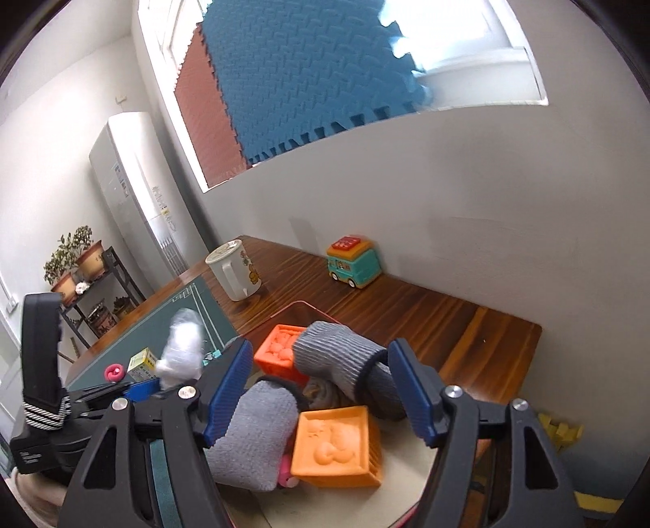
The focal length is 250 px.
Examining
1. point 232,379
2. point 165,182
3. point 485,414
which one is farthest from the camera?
point 165,182

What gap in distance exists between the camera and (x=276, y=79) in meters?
0.346

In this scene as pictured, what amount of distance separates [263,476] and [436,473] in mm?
134

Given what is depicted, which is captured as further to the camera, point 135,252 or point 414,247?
point 135,252

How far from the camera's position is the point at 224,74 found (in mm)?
455

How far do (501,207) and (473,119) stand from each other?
83 millimetres

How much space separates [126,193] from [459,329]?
5.321 ft

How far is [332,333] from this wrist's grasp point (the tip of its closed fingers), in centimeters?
6.7

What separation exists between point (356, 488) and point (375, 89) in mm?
408

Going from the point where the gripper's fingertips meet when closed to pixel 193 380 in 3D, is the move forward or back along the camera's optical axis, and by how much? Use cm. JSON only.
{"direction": "forward", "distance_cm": 3.4}

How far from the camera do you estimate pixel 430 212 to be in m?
0.253

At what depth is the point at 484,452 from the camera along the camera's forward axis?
12.8 centimetres

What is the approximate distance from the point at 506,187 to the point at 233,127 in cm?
66.9

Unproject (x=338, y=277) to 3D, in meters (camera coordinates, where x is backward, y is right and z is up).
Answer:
(-0.406, 0.031, -0.001)

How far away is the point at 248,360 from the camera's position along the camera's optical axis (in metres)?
0.104

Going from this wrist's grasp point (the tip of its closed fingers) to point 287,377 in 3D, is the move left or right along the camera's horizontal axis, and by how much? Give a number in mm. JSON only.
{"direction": "left", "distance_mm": 33}

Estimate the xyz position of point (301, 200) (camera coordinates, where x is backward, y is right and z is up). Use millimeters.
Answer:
(-464, -34, 146)

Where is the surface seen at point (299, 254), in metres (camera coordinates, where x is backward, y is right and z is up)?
(-0.573, -0.046, 0.052)

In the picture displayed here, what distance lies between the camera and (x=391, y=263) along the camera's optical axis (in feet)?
1.180

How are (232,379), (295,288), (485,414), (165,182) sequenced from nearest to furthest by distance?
(485,414)
(232,379)
(295,288)
(165,182)

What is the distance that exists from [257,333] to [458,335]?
0.230 meters

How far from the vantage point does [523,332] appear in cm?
19.6

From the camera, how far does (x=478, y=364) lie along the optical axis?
197mm

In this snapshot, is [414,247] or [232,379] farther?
[414,247]

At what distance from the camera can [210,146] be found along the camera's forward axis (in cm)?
78.3

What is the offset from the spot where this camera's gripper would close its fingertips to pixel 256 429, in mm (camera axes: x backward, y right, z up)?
(-19, -45, -71)

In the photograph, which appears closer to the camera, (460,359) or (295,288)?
(460,359)
